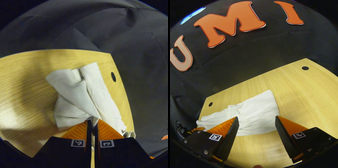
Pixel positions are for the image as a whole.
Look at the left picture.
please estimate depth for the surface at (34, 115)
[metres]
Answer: The distance between the lens and the surface at (34, 115) is 0.08 m.
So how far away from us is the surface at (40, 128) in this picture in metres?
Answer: The surface at (40, 128) is at a depth of 0.08 m.
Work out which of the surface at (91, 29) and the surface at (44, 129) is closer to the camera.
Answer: The nearer to the camera, of the surface at (91, 29) and the surface at (44, 129), is the surface at (44, 129).
